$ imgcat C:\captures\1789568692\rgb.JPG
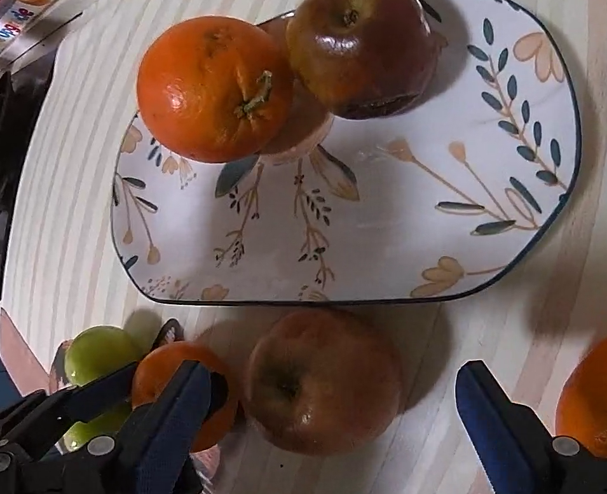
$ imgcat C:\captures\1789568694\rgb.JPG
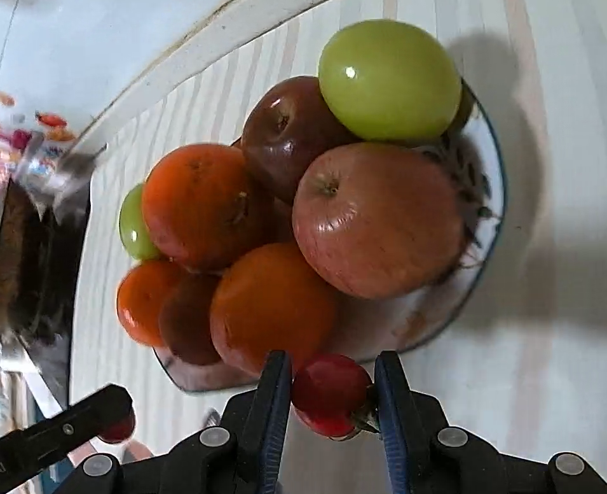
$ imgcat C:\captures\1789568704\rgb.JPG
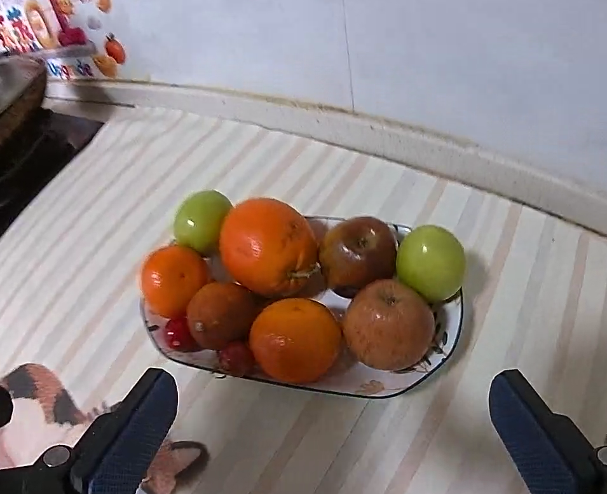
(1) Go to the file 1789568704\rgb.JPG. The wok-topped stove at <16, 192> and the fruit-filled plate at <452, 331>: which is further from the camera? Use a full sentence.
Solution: Of the wok-topped stove at <16, 192> and the fruit-filled plate at <452, 331>, the one farther from the camera is the wok-topped stove.
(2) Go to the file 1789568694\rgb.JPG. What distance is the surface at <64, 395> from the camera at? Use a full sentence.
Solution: From where the picture was taken, the surface at <64, 395> is about 555 mm away.
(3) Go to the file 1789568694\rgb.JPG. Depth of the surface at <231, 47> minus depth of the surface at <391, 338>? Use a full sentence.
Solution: The distance from the camera to the surface at <231, 47> exceeds that to the surface at <391, 338> by 194 mm.
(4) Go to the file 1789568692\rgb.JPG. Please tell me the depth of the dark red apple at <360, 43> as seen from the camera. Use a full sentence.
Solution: The depth of the dark red apple at <360, 43> is 132 mm.
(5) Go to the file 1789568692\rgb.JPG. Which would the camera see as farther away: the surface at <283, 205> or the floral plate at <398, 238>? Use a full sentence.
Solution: Of the surface at <283, 205> and the floral plate at <398, 238>, the camera is farther from the surface at <283, 205>.
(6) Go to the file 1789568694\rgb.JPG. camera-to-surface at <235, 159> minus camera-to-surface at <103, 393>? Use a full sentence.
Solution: Along the viewing axis, the surface at <235, 159> lies beyond the surface at <103, 393> by 40 mm.
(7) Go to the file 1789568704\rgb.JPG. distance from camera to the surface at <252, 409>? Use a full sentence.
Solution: The surface at <252, 409> is at a depth of 290 mm.
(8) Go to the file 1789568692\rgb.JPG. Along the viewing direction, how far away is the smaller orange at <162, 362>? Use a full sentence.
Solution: The image puts the smaller orange at <162, 362> at a depth of 192 mm.
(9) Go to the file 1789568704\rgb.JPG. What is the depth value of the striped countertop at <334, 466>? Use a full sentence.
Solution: The depth of the striped countertop at <334, 466> is 254 mm.
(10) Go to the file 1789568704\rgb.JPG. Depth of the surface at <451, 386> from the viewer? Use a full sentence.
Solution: Looking through the camera, the surface at <451, 386> is about 275 mm away.
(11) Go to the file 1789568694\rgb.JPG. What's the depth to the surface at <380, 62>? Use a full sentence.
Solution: The camera is separated from the surface at <380, 62> by 131 mm.
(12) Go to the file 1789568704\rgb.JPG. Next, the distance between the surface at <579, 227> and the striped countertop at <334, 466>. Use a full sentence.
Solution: distance from the surface at <579, 227> to the striped countertop at <334, 466> is roughly 337 mm
